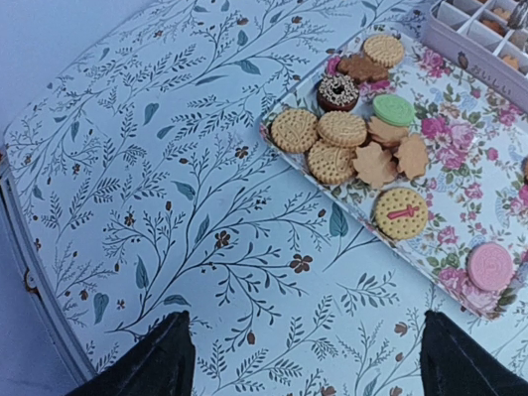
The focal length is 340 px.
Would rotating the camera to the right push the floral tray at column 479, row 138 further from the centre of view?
no
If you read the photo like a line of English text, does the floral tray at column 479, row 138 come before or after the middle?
after
